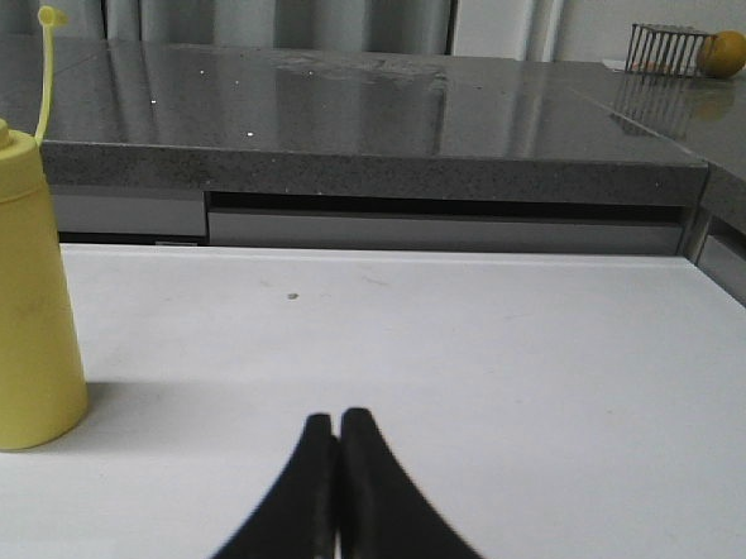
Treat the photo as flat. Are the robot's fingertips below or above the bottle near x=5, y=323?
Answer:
Below.
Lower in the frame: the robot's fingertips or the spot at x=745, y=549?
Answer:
The spot at x=745, y=549.
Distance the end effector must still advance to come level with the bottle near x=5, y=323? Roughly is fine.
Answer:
~18 cm.
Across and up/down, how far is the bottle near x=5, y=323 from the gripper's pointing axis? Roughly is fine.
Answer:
Left 17 cm and down 5 cm.
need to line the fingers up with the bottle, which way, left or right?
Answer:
Left.
